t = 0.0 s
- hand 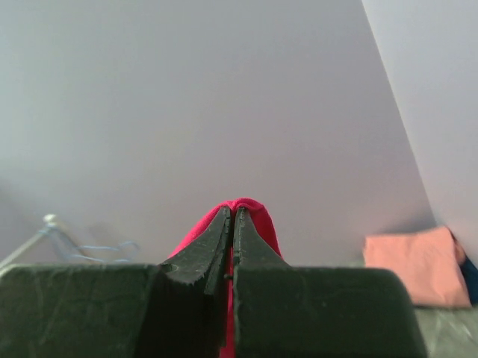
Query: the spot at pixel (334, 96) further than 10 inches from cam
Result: Yes.
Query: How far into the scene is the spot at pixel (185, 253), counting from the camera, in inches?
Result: 3.4 inches.
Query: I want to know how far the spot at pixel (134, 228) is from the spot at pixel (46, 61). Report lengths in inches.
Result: 21.0 inches.
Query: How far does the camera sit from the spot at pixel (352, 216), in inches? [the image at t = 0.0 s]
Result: 34.2 inches.
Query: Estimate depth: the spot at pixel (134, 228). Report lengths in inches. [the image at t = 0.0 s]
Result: 37.7 inches.
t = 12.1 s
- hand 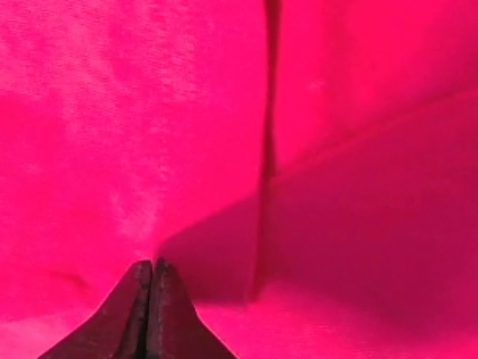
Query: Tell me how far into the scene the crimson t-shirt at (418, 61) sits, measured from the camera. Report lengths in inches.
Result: 4.5 inches.
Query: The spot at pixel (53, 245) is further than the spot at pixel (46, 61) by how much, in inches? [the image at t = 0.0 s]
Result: 6.4 inches.
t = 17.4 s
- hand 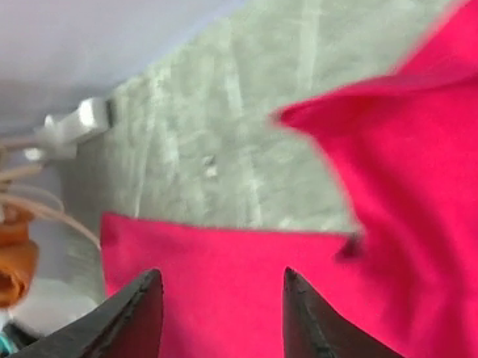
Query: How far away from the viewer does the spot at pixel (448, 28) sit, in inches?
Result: 7.2 inches.
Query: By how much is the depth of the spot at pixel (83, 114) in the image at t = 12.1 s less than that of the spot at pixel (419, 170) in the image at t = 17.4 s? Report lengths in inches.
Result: 2.0 inches.
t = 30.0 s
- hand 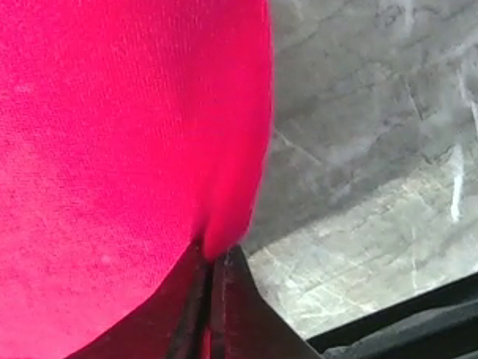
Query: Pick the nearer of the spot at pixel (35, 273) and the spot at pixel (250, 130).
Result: The spot at pixel (250, 130).
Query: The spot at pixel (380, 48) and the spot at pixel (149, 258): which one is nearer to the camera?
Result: The spot at pixel (380, 48).
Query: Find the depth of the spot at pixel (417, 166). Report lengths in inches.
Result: 5.3 inches.
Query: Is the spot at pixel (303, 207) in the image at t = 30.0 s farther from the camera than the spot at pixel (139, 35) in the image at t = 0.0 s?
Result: No.
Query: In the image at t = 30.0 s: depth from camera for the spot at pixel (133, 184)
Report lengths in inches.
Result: 5.2 inches.
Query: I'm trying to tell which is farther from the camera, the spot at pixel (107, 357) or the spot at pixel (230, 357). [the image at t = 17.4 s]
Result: The spot at pixel (230, 357).
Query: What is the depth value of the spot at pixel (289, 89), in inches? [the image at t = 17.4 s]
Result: 10.5 inches.
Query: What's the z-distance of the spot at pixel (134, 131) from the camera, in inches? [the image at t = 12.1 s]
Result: 5.5 inches.
